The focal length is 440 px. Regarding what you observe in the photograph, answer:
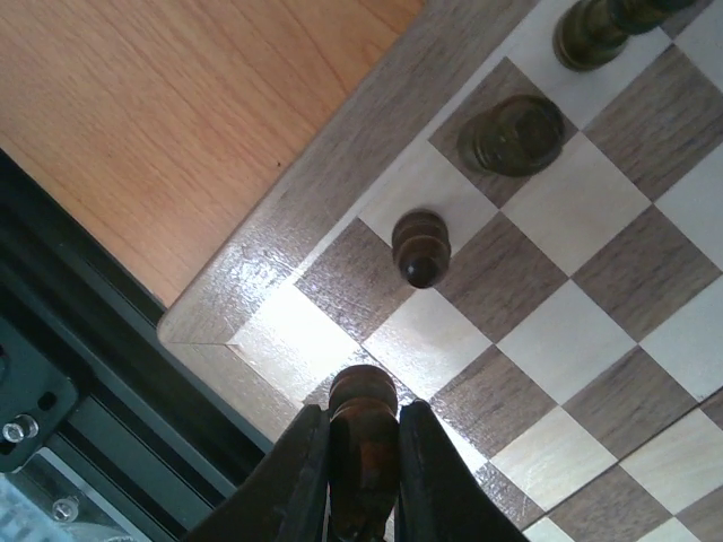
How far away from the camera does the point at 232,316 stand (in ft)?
0.49

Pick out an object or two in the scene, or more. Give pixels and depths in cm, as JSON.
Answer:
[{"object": "black frame rail", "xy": [68, 328], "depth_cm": 19.3}, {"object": "dark pawn", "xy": [420, 250], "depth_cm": 9.8}]

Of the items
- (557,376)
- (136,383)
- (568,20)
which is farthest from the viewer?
(136,383)

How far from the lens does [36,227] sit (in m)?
0.20

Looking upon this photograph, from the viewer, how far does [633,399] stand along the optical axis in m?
0.14

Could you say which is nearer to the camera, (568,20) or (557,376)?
(568,20)

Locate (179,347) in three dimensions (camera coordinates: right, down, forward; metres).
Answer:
(-0.065, 0.027, 0.155)

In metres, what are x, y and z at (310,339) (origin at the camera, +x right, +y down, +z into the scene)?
(-0.017, 0.023, 0.148)

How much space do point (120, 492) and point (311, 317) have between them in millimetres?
146

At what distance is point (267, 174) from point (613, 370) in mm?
134

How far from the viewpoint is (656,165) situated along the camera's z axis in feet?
0.40

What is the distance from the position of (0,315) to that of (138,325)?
5.2 cm

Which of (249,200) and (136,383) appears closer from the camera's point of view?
(249,200)

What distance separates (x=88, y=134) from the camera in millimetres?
166

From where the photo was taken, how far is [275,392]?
0.15m

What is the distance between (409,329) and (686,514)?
0.11 meters

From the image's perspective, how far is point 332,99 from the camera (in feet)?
0.50

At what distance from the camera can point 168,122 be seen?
16.2 cm
